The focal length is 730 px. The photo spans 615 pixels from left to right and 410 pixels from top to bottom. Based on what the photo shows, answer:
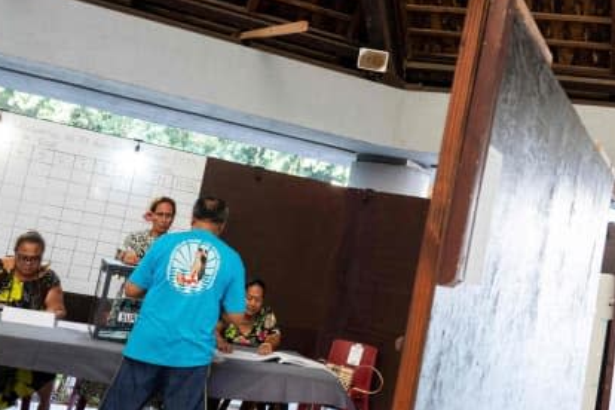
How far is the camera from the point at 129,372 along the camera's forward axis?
3943 millimetres

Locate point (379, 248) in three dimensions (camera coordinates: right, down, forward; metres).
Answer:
(0.70, 0.41, 7.00)

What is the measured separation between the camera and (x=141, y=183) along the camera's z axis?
6.69 meters

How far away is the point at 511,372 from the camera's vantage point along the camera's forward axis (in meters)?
2.22

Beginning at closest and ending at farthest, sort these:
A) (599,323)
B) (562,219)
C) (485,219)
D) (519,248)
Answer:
(485,219) < (519,248) < (562,219) < (599,323)

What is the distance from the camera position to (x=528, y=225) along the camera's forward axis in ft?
6.93

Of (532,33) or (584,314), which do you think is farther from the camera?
(584,314)

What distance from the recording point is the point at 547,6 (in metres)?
6.44

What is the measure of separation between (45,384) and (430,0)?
4.61 m

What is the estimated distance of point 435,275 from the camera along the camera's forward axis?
156cm

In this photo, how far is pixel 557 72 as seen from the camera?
6.71 metres

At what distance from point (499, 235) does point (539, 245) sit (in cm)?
47

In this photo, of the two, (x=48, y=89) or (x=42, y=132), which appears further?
(x=48, y=89)

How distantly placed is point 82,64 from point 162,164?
112 centimetres

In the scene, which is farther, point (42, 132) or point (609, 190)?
point (42, 132)

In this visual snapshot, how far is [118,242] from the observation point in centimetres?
667

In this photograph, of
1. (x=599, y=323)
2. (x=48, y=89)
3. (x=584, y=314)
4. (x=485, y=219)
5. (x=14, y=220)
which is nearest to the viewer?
(x=485, y=219)

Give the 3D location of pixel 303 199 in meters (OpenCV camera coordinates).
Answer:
(-0.02, -0.06, 7.01)

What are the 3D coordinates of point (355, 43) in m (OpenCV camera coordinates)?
(0.49, -1.63, 7.31)

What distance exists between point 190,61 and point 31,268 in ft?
8.53

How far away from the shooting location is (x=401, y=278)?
22.5 ft

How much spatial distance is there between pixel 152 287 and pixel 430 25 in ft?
14.1

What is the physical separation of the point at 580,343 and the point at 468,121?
2043 mm
